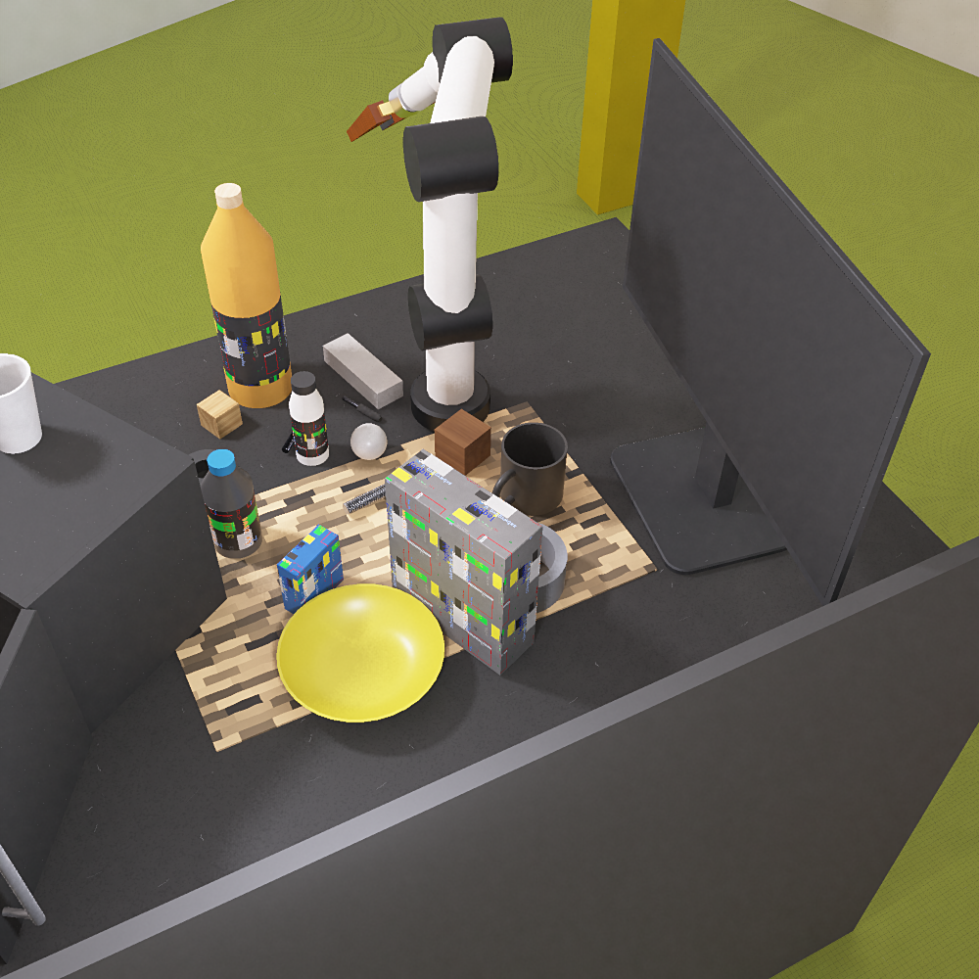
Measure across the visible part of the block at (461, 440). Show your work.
True size ≈ 7.5 cm
Edge pixels: (439, 426), (487, 457)
Size in pixels = √((487 - 439)² + (457 - 426)²) = 57 px
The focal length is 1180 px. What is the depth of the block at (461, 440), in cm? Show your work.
Distance from the camera = focal length · true size / size in pixels = 1180 · 7.5 / 57 = 155.3 cm
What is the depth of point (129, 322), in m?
3.07
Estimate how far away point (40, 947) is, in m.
1.10
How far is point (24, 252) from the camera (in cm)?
326.8
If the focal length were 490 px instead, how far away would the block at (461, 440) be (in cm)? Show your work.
Distance from the camera = focal length · true size / size in pixels = 490 · 7.5 / 57 = 64.5 cm
